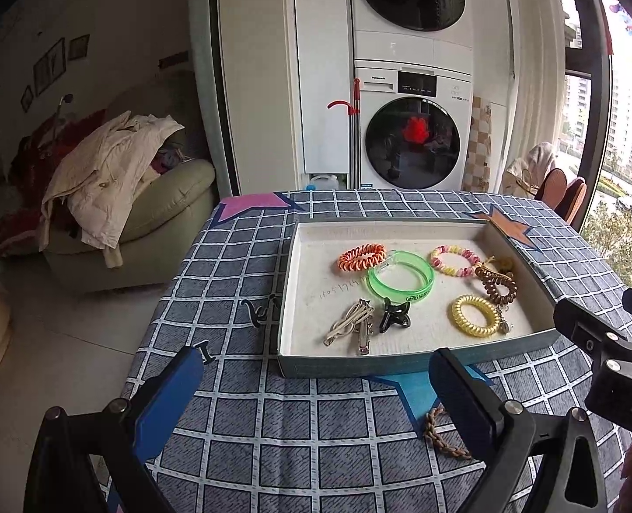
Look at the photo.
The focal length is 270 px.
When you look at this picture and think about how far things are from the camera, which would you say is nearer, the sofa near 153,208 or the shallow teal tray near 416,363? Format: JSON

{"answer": "shallow teal tray"}

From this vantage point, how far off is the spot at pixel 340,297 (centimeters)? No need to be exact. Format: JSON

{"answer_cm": 28}

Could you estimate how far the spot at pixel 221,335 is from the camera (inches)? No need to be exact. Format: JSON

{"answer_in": 10}

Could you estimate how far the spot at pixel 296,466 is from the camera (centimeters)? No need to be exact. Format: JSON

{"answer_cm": 15}

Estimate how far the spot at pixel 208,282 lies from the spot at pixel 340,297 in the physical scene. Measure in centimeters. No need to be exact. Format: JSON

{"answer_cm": 16}

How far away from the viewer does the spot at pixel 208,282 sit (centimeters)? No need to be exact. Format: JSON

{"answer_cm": 32}

